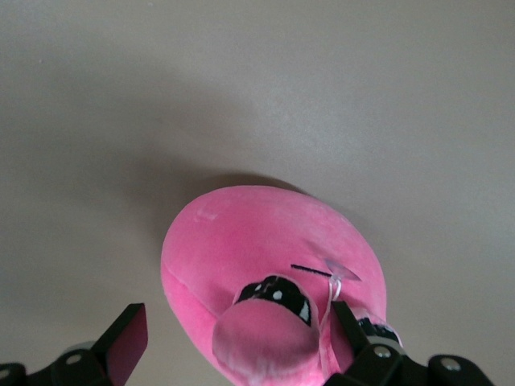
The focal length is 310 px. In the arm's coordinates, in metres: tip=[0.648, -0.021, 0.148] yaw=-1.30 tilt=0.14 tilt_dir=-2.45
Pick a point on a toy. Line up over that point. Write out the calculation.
Toy: at (258, 259)
Going straight down, the gripper lands at: (238, 307)
Error right in the picture ≈ 0.012 m
Error up in the picture ≈ 0.015 m
Picture right, in the arm's axes = (cos(yaw), sin(yaw)) = (cos(-1.30), sin(-1.30)) = (0.267, -0.964)
Picture up, in the arm's axes = (-sin(yaw), cos(yaw)) = (0.964, 0.267)
Move = error right · picture right + error up · picture up = 0.012 · (0.267, -0.964) + 0.015 · (0.964, 0.267) = (0.018, -0.008) m
Target = tip + move = (0.648, -0.021) + (0.018, -0.008) = (0.666, -0.029) m
Length of the move = √(0.018² + (-0.008)²) = 0.01970 m
Lined up before the move (within 0.02 m)? 0.01970 < 0.02, so yes
